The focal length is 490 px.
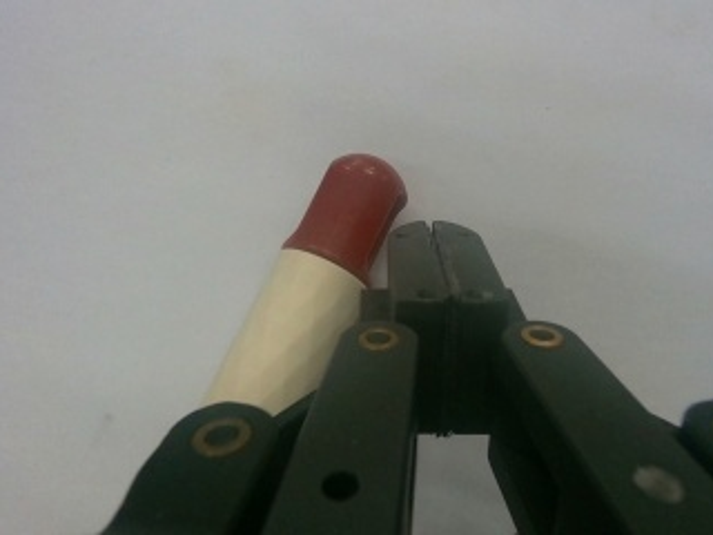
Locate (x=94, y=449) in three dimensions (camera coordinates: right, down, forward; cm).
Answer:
(-6.4, 4.5, 12.3)

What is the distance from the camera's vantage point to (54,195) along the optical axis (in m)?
0.153

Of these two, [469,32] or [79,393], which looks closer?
[79,393]

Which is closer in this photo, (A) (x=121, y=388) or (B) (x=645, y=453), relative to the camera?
(B) (x=645, y=453)

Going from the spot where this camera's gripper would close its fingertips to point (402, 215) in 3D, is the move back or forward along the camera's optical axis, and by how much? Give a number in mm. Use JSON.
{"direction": "forward", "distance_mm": 28}

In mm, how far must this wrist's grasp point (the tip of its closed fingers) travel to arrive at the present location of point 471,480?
45

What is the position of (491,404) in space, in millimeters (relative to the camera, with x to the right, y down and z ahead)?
(22, 23, 79)

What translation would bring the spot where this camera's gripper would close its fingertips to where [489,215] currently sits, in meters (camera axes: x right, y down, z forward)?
(0.020, -0.022, 0.026)

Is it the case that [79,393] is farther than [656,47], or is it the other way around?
[656,47]

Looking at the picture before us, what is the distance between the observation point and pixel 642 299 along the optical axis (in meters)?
0.124

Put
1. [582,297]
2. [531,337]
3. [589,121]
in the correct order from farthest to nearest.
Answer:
1. [589,121]
2. [582,297]
3. [531,337]

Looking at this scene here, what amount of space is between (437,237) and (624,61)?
10.6 cm

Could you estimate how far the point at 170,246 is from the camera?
0.143 metres

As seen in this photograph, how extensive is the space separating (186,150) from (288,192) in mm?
37

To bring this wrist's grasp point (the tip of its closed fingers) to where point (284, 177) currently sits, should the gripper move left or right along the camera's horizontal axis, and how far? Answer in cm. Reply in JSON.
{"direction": "left", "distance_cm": 4.0}

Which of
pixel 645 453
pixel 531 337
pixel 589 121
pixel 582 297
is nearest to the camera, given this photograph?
pixel 645 453

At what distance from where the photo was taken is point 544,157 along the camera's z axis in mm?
143

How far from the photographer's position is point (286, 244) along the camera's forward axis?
0.419 ft

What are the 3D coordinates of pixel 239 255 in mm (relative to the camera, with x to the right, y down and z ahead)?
(-33, -3, 140)

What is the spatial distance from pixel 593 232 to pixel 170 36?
0.155 meters

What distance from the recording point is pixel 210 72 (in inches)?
6.54

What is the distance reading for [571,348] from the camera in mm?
70

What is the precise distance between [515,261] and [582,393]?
2.92 inches

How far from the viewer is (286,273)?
121 mm

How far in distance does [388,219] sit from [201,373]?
62 millimetres

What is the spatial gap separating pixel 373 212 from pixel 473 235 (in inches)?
0.93

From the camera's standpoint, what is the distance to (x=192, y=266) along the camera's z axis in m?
0.140
